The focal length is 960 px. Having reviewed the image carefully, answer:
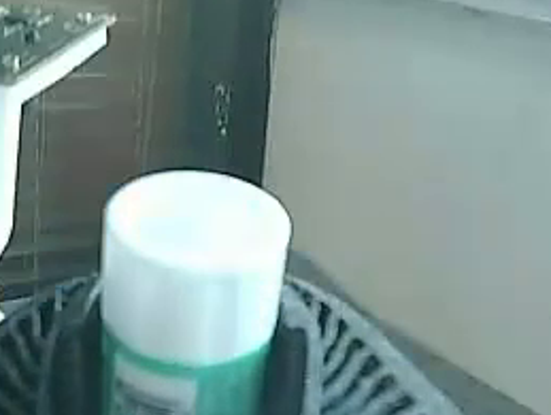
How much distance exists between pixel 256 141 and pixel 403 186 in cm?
16.0

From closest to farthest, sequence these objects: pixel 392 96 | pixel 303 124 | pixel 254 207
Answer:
pixel 254 207 < pixel 392 96 < pixel 303 124

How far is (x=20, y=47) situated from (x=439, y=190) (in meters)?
0.47

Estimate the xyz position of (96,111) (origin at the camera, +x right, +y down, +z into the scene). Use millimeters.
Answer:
(-137, -73, 728)

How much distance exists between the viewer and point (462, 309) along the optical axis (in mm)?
647

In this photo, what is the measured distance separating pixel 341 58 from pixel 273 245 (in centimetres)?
60.4

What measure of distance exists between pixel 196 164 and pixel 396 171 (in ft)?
0.61

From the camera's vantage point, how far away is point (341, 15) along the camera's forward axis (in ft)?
2.27

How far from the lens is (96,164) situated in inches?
29.22

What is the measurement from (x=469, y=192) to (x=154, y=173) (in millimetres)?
266

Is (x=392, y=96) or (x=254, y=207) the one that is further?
(x=392, y=96)

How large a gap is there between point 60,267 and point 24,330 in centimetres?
65.5

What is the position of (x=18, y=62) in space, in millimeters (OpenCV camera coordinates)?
(-54, -30, 199)

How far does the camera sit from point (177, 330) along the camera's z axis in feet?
0.35

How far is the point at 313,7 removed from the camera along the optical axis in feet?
2.35

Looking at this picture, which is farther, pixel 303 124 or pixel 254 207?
pixel 303 124

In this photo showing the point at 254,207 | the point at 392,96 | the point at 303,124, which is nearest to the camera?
the point at 254,207

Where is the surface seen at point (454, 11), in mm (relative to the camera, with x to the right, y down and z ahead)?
(114, -125, 608)

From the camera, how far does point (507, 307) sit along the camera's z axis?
0.61 meters

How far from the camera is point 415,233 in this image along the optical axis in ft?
2.19

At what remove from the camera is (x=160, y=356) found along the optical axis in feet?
0.36

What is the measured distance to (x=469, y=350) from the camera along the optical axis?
0.65m
